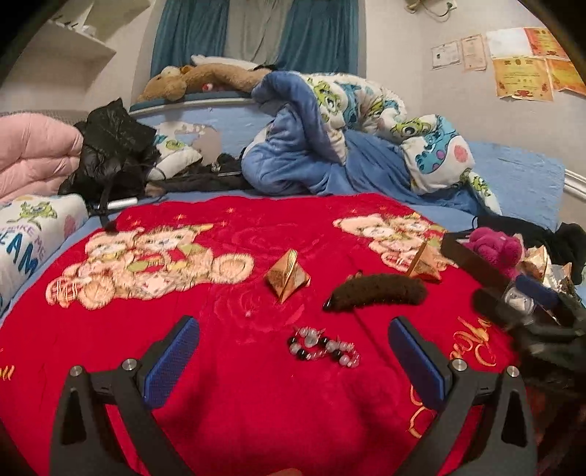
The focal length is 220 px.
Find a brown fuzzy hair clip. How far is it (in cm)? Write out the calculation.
Location: (385, 288)
Edge pixels: (373, 274), (375, 303)
Size in the image = √((375 − 373)² + (303 − 274)²) = 29 px
True size ≈ 3.1 cm
Distance = focal length × true size ÷ size in the image = 220 × 3.1 ÷ 29 = 23.5 cm
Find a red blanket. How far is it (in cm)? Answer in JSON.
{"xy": [247, 409], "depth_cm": 12.2}
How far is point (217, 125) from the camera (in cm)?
105.8
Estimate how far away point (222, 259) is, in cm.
32.3
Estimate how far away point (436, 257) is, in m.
0.349
